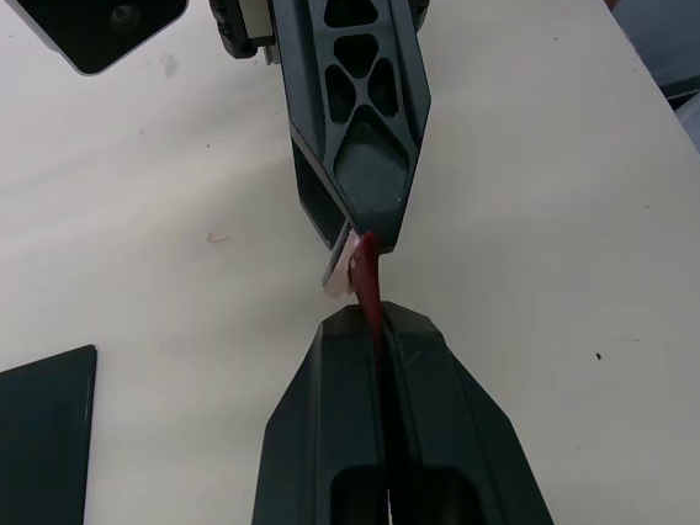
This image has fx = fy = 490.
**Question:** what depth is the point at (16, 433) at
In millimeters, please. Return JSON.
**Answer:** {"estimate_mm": 225}

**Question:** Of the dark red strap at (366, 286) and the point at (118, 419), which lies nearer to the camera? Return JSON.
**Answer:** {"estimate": "dark red strap at (366, 286)"}

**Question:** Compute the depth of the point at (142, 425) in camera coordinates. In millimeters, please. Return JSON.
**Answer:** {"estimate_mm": 206}

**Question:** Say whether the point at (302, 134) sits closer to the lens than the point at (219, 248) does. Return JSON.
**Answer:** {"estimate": true}

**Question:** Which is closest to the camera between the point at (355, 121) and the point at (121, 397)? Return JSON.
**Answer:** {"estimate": "point at (355, 121)"}

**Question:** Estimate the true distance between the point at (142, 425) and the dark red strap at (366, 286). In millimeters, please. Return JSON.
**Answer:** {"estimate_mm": 165}

